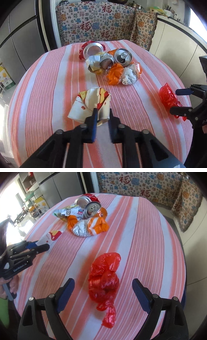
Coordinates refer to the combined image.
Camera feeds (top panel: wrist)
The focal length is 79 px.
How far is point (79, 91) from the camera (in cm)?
17.1
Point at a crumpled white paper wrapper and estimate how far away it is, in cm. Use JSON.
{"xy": [89, 102], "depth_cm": 14.2}
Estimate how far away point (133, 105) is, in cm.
15.2
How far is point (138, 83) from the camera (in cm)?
19.0
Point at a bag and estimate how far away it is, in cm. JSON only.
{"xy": [167, 97], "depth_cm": 13.4}
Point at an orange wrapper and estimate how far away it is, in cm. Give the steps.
Position in the image: (115, 73)
Opposite edges: (111, 85), (118, 63)
Apparent size = sqrt((118 - 111)**2 + (85 - 63)**2) = 23 px
Real size ~ 5.2 cm
Distance = focal length * real size / apparent size = 79 * 5.2 / 23 = 17.9 cm
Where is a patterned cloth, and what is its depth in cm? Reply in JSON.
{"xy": [98, 24], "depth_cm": 69.8}
